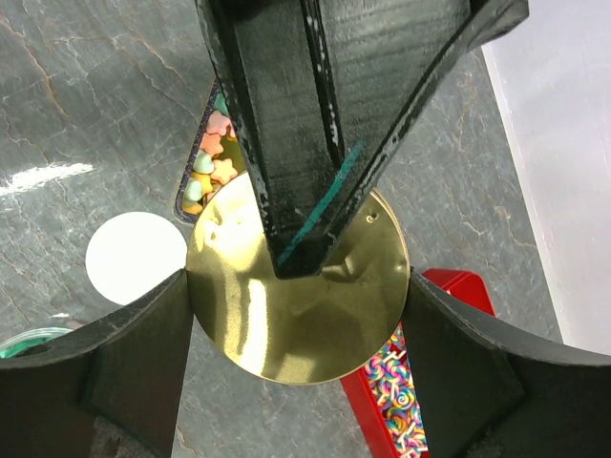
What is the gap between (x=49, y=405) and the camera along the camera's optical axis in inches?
2.37

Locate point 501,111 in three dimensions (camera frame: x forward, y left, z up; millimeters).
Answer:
(529, -283, 170)

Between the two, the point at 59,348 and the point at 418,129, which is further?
the point at 418,129

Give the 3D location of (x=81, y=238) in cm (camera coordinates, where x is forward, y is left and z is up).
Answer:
(30.2, 18.1, -0.7)

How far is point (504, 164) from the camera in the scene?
0.528m

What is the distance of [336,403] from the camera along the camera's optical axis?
1.305ft

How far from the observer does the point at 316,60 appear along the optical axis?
0.085 m

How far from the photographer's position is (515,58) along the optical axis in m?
0.499

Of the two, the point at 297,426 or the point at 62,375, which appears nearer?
the point at 62,375

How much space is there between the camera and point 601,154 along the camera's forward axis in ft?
1.494

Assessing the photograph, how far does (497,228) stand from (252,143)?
51.1cm

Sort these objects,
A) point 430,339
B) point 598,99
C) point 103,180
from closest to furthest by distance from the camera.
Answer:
point 430,339
point 103,180
point 598,99

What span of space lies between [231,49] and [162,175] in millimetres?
271

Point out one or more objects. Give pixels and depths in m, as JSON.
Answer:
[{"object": "gold lid", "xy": [315, 320], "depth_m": 0.134}]

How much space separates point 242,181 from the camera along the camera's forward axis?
13.0 cm

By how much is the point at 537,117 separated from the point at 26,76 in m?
0.578

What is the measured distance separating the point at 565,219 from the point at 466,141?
18.5 cm

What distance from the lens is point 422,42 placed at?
82 mm
